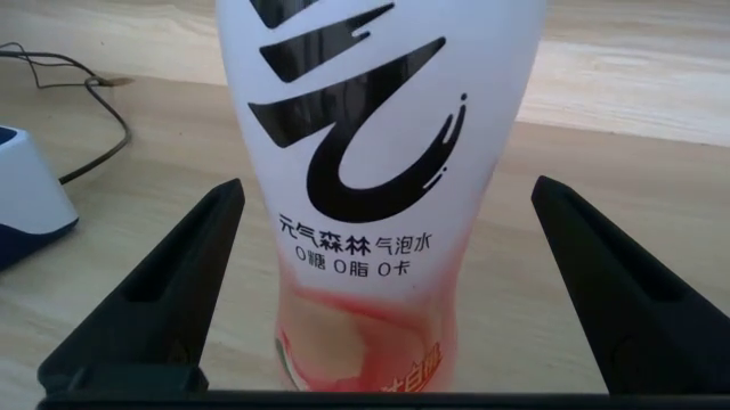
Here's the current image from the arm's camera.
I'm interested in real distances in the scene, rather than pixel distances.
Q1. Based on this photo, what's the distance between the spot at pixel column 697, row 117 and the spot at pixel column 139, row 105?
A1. 62.0 centimeters.

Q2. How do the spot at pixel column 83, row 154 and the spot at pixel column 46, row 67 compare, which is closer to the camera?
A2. The spot at pixel column 83, row 154.

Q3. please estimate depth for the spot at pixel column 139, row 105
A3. 46.6 centimeters.

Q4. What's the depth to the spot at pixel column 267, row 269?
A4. 22.5 centimeters.

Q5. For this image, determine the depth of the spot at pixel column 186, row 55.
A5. 53.0 centimeters.

